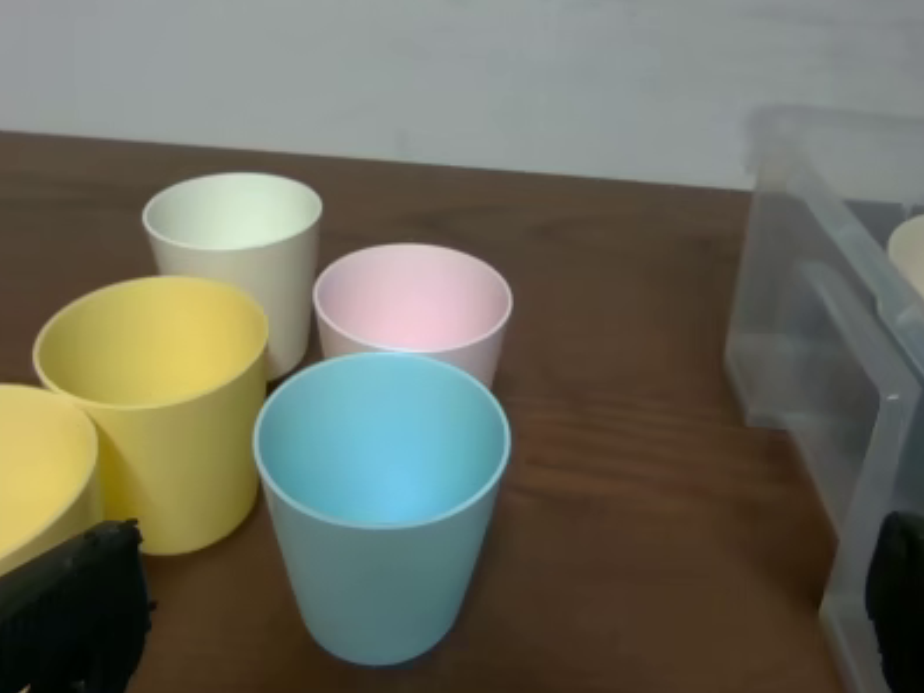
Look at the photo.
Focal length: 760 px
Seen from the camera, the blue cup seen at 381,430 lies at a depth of 27.3 cm.
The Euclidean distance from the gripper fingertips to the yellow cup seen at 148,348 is 24.2 cm.
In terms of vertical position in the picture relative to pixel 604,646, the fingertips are further up.
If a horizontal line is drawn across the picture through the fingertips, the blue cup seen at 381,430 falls above it.
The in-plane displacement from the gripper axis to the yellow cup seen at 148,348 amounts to 13.5 cm to the left and 7.9 cm down.
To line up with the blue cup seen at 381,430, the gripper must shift left.
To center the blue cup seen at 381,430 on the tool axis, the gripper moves 4.0 cm to the left and 9.3 cm down.
